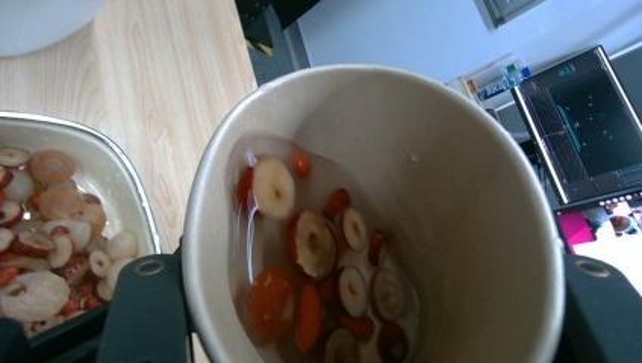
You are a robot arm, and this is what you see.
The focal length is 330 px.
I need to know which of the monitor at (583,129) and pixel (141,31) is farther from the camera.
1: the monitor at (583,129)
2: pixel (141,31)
1
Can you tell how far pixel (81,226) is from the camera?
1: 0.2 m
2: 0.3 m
1
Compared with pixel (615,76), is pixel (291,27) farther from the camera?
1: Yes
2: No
1
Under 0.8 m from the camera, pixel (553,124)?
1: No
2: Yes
1
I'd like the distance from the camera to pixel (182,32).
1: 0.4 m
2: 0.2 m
1
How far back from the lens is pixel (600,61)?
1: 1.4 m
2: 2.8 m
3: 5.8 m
1
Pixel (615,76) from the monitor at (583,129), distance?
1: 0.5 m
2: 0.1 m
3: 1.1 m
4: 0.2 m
4
